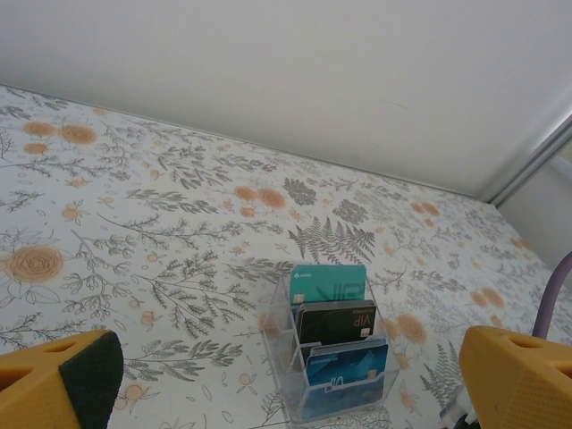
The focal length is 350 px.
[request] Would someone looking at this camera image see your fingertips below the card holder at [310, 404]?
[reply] no
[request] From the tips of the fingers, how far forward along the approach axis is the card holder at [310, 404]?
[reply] 0.125 metres
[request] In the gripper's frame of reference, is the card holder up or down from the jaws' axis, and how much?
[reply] down: 0.195 metres
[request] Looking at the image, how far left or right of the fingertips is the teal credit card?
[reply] right: 0.027 metres
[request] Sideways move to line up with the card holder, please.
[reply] right: 0.020 metres
